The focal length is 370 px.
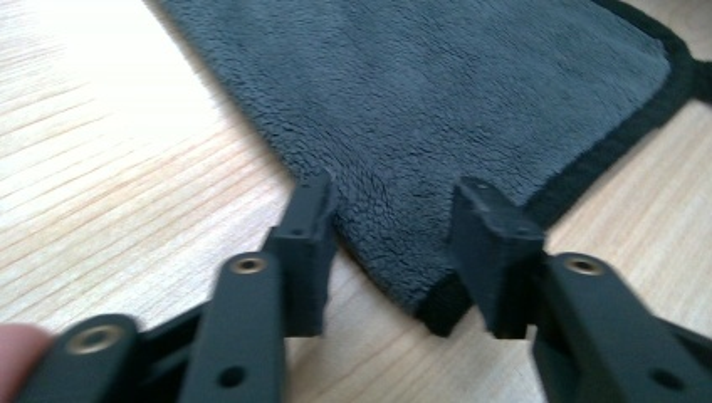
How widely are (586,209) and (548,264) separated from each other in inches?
3.06

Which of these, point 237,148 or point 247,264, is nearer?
point 247,264

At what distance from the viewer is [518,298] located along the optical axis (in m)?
0.073

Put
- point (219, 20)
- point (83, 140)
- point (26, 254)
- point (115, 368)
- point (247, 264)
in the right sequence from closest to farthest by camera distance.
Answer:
point (115, 368) < point (247, 264) < point (26, 254) < point (83, 140) < point (219, 20)

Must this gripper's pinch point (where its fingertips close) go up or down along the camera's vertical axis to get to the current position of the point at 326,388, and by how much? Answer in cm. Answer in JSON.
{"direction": "down", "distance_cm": 4.6}

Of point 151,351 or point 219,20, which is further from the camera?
point 219,20

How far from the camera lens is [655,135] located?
15.3cm

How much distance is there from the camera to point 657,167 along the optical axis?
144 millimetres

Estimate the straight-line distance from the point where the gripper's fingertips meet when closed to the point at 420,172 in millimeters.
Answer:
15

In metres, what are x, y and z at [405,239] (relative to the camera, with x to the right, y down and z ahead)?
(0.013, 0.010, 0.098)

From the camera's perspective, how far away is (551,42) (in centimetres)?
17.2

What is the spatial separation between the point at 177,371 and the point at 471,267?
6.3cm

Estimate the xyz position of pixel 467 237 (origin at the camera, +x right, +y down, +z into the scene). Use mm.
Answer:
(26, 8, 85)

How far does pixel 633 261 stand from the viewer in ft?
0.398

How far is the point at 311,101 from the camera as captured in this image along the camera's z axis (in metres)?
0.126

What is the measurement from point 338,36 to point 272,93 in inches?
1.63

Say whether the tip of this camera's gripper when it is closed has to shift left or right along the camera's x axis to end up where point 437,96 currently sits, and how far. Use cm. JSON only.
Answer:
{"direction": "right", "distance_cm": 2.1}

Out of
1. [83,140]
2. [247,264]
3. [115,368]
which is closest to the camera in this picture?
[115,368]

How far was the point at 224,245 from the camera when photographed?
0.108 metres

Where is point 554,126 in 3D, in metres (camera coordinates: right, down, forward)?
(0.079, -0.030, 0.144)

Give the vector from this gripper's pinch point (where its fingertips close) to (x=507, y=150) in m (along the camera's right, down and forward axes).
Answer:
(0.043, -0.020, 0.014)

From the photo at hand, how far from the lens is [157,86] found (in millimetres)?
135

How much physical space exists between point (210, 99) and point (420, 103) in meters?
0.078

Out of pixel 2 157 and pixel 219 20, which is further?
pixel 219 20

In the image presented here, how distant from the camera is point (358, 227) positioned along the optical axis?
0.324 ft

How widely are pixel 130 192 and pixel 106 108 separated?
0.124 feet

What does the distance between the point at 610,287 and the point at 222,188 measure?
4.12 inches
